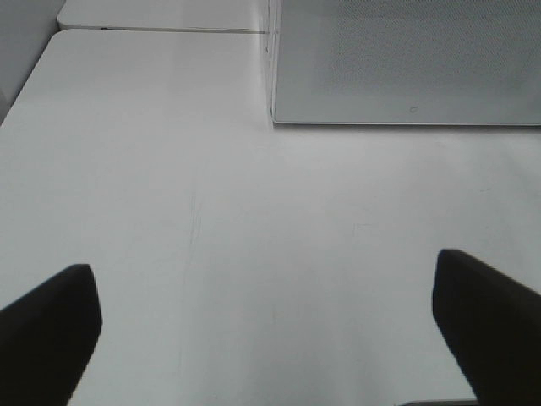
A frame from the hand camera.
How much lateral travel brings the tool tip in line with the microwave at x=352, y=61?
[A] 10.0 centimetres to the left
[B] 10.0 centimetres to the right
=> B
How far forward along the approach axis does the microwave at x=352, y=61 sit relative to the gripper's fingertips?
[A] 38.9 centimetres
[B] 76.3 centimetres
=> A
